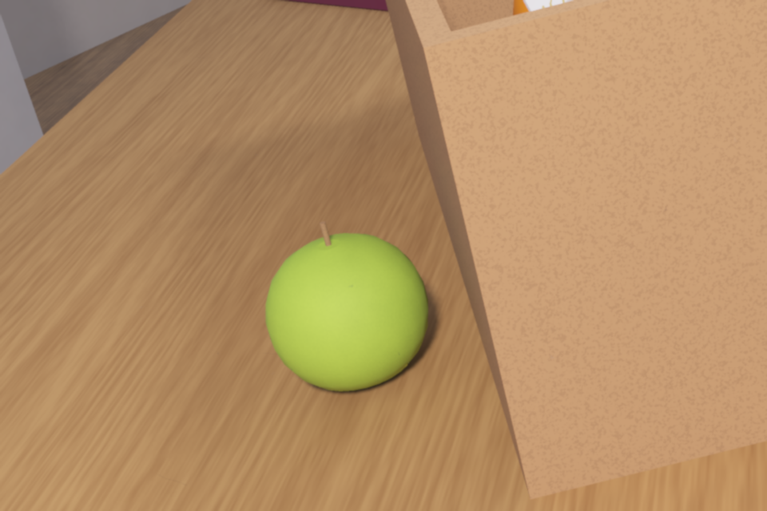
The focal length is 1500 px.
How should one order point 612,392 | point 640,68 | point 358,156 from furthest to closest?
point 358,156 > point 612,392 > point 640,68

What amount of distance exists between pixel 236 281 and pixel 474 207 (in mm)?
302

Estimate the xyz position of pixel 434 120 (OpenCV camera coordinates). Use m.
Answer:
(0.018, -0.048, 0.538)

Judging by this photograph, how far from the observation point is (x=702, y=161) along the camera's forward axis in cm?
48.5

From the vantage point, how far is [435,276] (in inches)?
28.19

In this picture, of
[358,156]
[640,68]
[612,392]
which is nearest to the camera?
[640,68]

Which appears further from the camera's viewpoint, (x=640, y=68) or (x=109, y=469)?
(x=109, y=469)

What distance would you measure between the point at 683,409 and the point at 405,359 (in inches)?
5.33

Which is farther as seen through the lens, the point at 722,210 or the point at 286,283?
the point at 286,283

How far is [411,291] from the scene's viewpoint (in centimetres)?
61.1

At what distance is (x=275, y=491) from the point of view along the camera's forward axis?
1.891 ft

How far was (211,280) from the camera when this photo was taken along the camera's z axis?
0.776 metres

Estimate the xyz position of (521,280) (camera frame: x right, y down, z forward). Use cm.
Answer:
(4.6, 0.8, 49.7)

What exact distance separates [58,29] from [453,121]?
3.882 m

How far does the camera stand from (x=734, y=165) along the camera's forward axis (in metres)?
0.487

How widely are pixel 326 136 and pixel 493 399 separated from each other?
1.224 ft

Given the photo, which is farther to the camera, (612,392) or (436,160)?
(436,160)

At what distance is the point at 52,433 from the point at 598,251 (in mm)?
287

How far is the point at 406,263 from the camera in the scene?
2.032 ft

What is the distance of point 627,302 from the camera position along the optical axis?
1.651ft

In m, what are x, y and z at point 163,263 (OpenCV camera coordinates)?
(-0.119, 0.005, 0.812)

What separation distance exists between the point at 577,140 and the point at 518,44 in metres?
0.038

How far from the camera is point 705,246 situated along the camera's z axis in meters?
0.497
